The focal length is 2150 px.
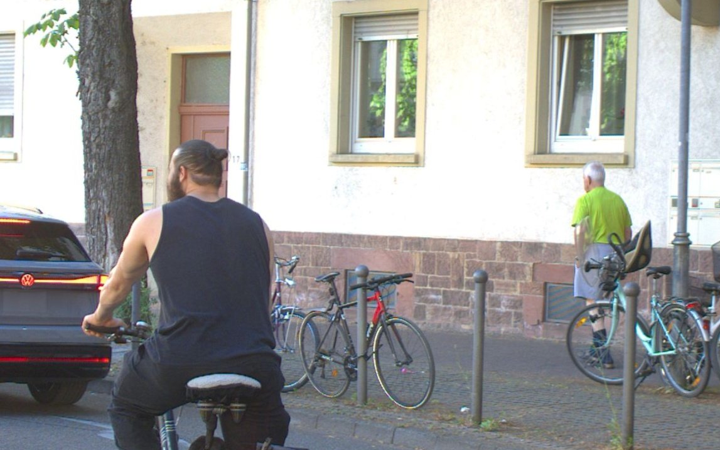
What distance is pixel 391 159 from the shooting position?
76.8ft

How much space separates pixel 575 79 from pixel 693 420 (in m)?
7.59

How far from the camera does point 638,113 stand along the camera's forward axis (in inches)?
852

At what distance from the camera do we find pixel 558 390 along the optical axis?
16676mm

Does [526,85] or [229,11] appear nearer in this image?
[526,85]

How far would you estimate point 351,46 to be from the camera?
2403 cm

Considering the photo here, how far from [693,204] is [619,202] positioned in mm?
1598

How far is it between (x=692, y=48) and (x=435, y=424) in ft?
22.4

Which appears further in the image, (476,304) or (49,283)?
(476,304)

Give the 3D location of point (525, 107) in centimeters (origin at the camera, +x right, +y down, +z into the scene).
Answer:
(169, -120, 2205)

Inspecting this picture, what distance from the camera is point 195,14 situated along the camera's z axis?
25.9 meters

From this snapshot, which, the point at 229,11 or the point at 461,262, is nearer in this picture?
the point at 461,262

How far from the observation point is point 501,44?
22.3m

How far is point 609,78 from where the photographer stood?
71.0 feet

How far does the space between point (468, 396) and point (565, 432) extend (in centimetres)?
228

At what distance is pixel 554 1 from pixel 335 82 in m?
3.44

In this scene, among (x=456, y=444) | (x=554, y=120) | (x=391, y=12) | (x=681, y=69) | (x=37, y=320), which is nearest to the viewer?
(x=456, y=444)

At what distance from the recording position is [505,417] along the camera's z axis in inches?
595

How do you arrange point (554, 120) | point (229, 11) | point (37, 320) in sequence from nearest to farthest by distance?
point (37, 320)
point (554, 120)
point (229, 11)

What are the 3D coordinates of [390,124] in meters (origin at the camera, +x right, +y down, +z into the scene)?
(0.34, -1.13, 24.30)

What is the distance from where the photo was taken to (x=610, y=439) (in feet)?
45.5

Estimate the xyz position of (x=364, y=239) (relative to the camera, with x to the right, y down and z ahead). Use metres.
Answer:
(0.05, 0.16, 23.83)

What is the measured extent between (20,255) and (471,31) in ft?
27.9
